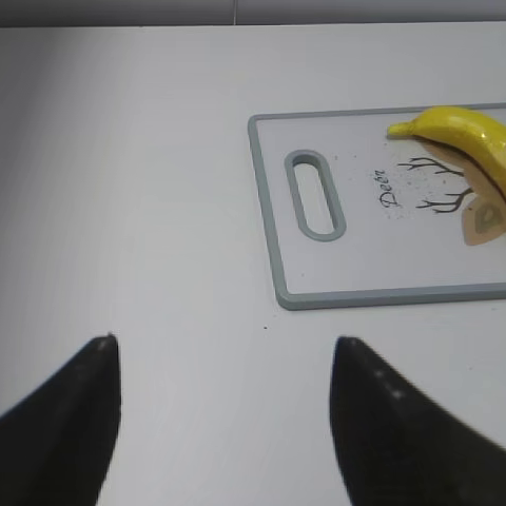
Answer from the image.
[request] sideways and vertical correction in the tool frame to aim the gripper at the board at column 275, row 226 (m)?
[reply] You'd move 0.047 m to the right and 0.071 m down.
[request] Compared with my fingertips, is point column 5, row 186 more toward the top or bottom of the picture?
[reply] Point column 5, row 186 is closer to the top edge than the fingertips.
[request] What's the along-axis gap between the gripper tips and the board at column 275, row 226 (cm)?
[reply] Approximately 31.2 cm.
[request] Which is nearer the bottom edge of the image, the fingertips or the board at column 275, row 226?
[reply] The fingertips are closer to the bottom edge than the board at column 275, row 226.
